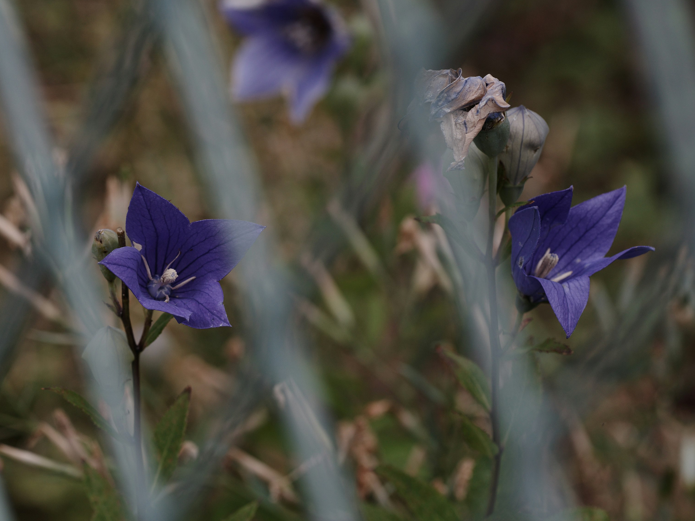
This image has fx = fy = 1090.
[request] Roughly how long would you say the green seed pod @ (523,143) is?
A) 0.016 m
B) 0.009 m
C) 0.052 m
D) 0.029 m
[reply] D) 0.029 m
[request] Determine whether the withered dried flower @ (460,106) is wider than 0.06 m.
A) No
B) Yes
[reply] A) No
